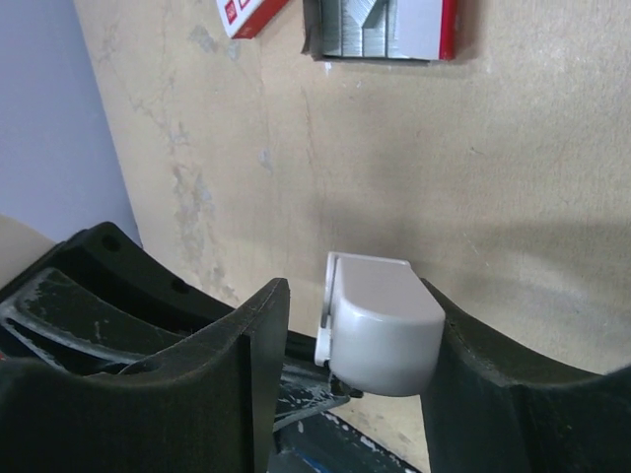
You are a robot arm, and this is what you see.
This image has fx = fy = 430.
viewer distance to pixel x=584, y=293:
5 inches
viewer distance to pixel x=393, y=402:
9 inches
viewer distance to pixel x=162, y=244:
20 inches
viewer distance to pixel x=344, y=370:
3 inches
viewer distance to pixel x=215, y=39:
11 inches
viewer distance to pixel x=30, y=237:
7 inches
